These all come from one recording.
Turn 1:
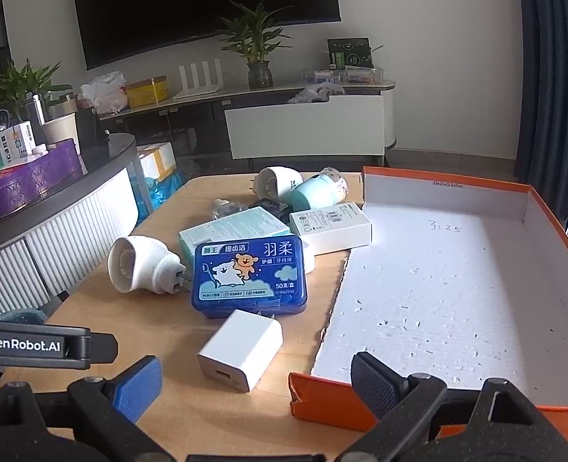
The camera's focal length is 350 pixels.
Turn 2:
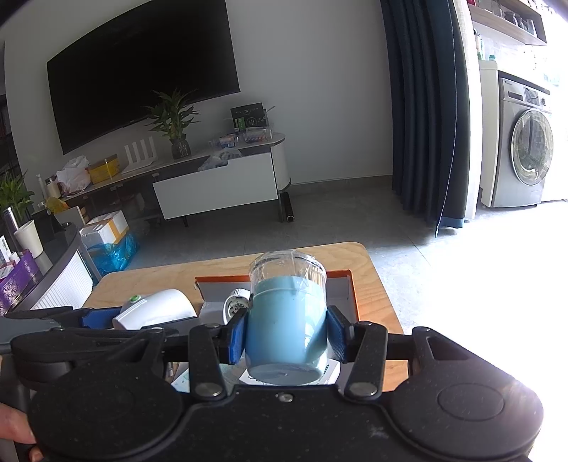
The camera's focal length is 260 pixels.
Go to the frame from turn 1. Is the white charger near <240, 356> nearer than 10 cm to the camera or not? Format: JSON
{"result": false}
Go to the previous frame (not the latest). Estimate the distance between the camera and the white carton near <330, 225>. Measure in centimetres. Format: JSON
{"result_cm": 36.4}
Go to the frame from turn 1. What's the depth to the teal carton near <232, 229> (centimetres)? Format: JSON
{"result_cm": 36.6}
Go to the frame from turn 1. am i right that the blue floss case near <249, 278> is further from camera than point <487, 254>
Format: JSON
{"result": false}
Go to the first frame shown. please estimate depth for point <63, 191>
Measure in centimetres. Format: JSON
{"result_cm": 53.2}
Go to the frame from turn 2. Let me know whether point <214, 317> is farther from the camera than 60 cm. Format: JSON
{"result": false}
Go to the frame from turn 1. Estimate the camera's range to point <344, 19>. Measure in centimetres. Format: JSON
{"result_cm": 144.4}
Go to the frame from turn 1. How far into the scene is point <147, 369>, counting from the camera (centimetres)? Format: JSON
{"result_cm": 10.6}
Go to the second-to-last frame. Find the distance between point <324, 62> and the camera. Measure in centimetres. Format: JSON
{"result_cm": 156.8}
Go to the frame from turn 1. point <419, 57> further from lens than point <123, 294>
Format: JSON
{"result": true}
